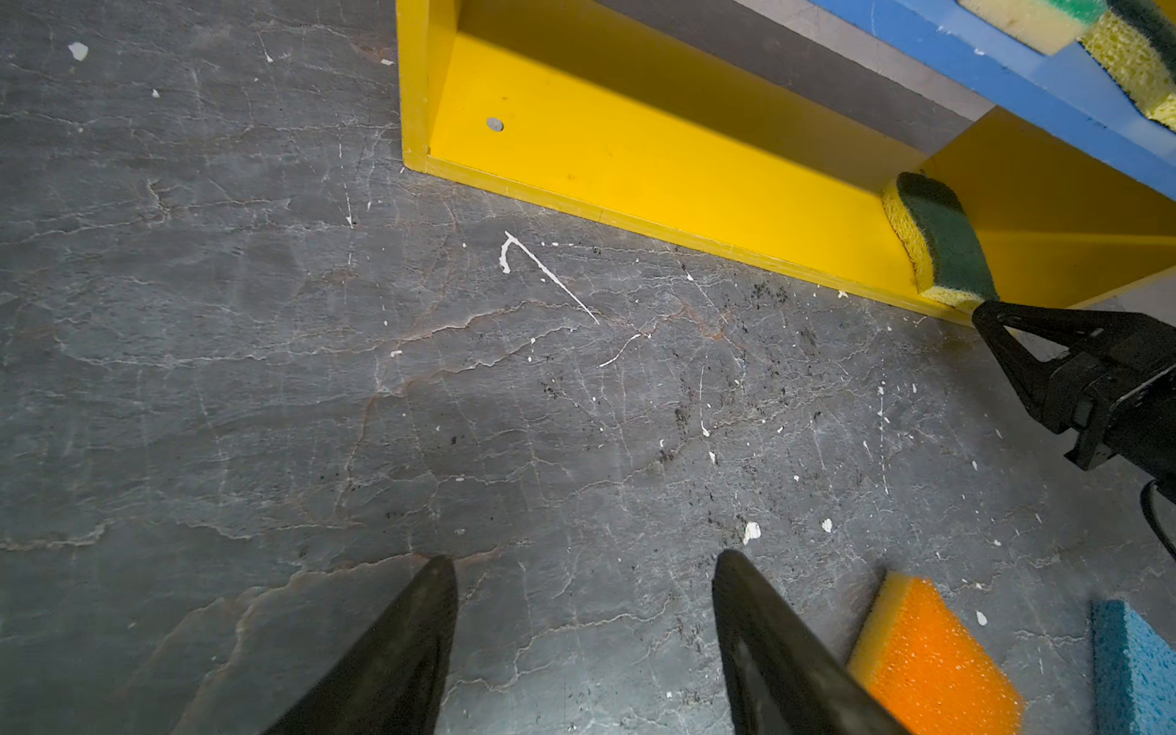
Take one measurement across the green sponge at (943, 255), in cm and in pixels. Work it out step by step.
Physical size ≈ 12.1 cm
Endpoints: (909, 172), (967, 311)
Size in the image = √((967 − 909)² + (311 − 172)²) = 151 px
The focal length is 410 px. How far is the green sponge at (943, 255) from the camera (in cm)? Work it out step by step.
Distance from the camera = focal length × physical size ÷ size in the image = 410 × 12.1 ÷ 151 = 32.9 cm
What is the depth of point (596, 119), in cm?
27.3
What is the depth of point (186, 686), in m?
0.124
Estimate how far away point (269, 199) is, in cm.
19.0
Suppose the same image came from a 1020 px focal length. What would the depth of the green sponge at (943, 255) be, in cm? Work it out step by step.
Distance from the camera = focal length × physical size ÷ size in the image = 1020 × 12.1 ÷ 151 = 81.7 cm
